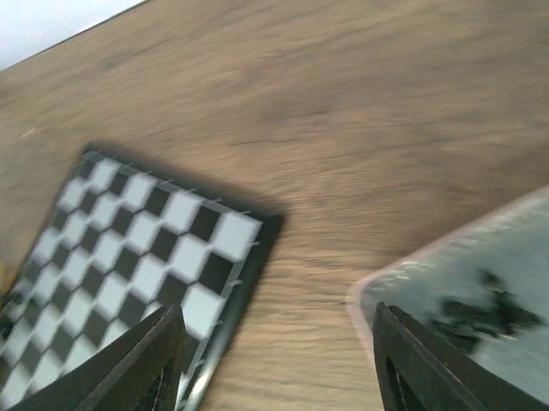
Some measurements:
the surface at (138, 139) range from camera (centimetres): 38.0
farthest of the surface at (48, 307) and the surface at (350, 230): surface at (48, 307)
the surface at (256, 323) depth (centimetres): 25.2
point-to-point distance the surface at (138, 139)–the surface at (214, 145) (centimetres): 11.2
